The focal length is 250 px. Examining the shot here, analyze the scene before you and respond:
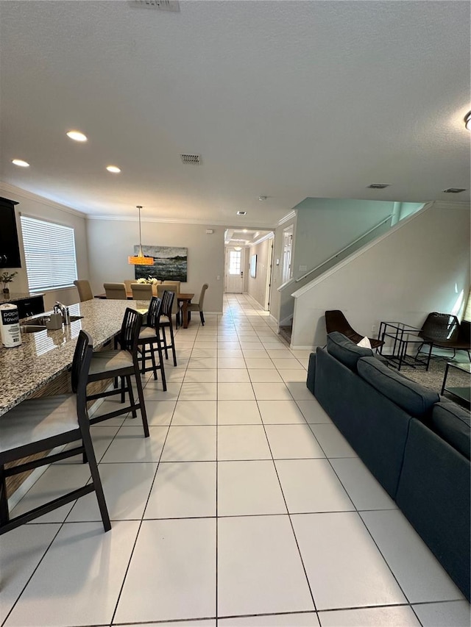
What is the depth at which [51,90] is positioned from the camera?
68.4 inches

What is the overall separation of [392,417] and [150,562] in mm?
1509

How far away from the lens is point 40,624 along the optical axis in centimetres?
98

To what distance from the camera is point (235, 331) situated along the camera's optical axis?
5.66 meters

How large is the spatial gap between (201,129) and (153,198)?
2811mm

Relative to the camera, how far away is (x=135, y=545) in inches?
49.9

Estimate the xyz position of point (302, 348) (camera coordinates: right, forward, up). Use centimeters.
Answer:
(122, 452, -64)

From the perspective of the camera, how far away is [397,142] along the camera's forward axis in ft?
7.47

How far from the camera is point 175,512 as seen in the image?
1443mm

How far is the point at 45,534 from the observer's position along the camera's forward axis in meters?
1.31

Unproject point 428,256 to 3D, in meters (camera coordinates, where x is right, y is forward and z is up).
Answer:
(3.42, 4.42, 1.00)

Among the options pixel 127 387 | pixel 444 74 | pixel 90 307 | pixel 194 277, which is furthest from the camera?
pixel 194 277

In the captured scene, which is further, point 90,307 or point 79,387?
point 90,307

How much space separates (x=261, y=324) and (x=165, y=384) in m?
3.79

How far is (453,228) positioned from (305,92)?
4.27 m

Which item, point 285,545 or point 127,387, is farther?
point 127,387

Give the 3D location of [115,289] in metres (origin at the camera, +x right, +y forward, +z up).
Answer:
(-2.48, 5.15, 0.50)

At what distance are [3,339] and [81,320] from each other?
2.66 feet

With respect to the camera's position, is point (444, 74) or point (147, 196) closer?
point (444, 74)

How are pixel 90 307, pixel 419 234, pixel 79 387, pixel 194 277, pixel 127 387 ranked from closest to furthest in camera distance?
pixel 79 387 < pixel 127 387 < pixel 90 307 < pixel 419 234 < pixel 194 277

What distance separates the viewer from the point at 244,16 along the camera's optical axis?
1.17 meters

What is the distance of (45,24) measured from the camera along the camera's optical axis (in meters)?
1.26

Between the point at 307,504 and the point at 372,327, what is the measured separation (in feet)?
12.7
